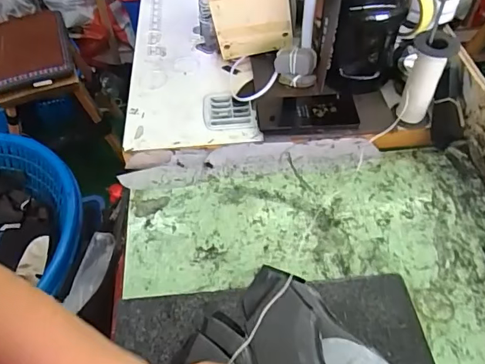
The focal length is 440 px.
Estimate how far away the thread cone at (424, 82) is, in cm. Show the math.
Edges: (447, 27), (400, 124)
Real span ≈ 15.8 cm
Apparent span = sqrt((447 - 400)^2 + (124 - 27)^2) = 108 px
Depth = focal length * real span / apparent span = 440 * 15.8 / 108 = 64.4 cm
